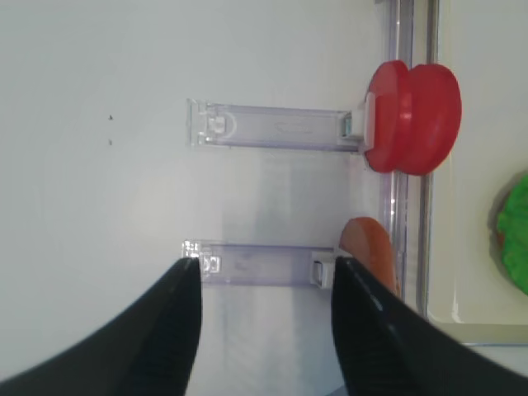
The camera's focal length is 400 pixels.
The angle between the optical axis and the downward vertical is 4°.
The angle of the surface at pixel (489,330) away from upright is 28°.
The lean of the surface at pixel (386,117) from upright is 8°.
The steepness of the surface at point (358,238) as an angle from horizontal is 88°.
